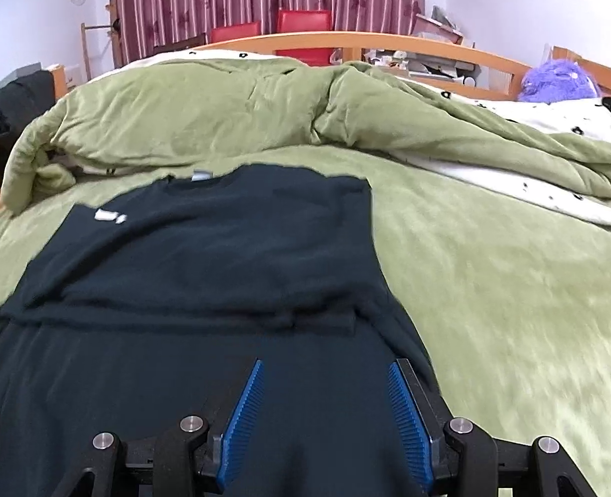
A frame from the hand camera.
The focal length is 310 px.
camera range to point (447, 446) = 0.063 m.
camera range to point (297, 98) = 0.592 m.
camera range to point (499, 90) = 1.043 m.
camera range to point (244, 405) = 0.086 m.
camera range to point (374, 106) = 0.528 m.
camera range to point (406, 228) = 0.370 m.
